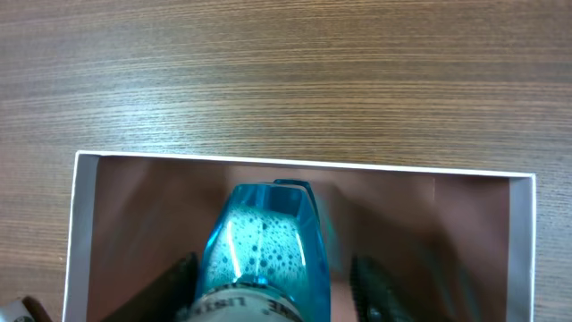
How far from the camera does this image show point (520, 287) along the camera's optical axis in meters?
0.11

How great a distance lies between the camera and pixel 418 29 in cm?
20.5

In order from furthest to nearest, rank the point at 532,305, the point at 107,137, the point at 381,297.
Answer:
1. the point at 107,137
2. the point at 532,305
3. the point at 381,297

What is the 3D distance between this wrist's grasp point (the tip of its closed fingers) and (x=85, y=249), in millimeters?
99

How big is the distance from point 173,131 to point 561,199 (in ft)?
0.90

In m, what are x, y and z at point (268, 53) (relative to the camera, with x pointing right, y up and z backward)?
(-0.011, 0.081, -0.218)

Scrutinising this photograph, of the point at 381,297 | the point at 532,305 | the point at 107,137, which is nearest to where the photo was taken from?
the point at 381,297

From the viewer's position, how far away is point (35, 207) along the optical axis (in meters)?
0.24

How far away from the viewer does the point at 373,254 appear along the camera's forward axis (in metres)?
0.20

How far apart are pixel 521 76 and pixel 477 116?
0.04m

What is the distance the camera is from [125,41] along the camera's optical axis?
235 millimetres

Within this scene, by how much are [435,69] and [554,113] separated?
0.08 meters

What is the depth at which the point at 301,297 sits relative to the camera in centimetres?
7.5

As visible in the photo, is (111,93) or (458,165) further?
(111,93)

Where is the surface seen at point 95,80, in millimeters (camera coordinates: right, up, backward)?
(-155, 66, -237)

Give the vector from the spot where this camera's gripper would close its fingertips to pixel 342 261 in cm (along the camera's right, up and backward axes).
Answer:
(4.2, -3.6, -10.8)

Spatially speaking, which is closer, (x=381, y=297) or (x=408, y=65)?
(x=381, y=297)

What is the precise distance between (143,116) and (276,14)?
0.429ft

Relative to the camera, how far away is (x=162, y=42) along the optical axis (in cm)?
23.0

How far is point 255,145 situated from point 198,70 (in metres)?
0.07

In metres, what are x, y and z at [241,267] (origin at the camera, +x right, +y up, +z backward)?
(-0.011, -0.028, -0.075)

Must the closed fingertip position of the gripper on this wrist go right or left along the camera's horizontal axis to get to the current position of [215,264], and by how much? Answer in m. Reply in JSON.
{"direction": "left", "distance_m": 0.018}

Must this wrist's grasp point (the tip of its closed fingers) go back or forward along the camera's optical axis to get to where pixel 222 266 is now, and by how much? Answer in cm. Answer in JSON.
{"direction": "back", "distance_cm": 1.8}

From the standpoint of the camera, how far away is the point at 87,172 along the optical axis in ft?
0.44

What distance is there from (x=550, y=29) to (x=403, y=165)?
0.13 m

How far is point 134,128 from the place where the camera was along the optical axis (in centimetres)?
23.0

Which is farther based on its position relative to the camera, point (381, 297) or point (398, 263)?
point (398, 263)
